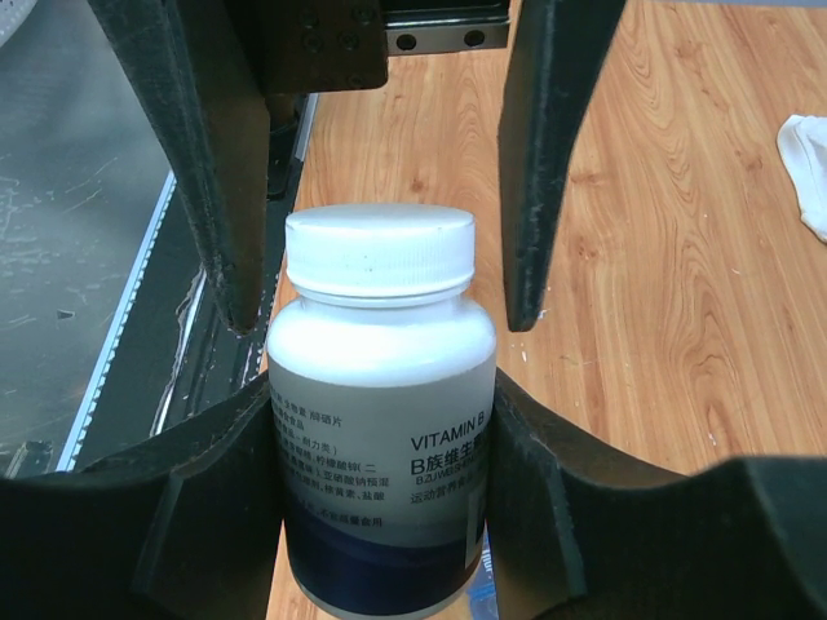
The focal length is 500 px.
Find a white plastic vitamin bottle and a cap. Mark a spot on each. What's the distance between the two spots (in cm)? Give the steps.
White plastic vitamin bottle: pixel (383, 355), depth ≈ 8.9 cm
Cap: pixel (349, 251), depth ≈ 8.7 cm
Gap across the image ≈ 1.9 cm
Depth gap = 8.9 - 8.7 = 0.2 cm
Distance = sqrt(gap across the image^2 + depth gap^2) = sqrt(1.9^2 + 0.2^2) = 1.9 cm
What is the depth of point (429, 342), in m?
0.09
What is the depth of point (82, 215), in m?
0.46
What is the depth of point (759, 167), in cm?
51.6
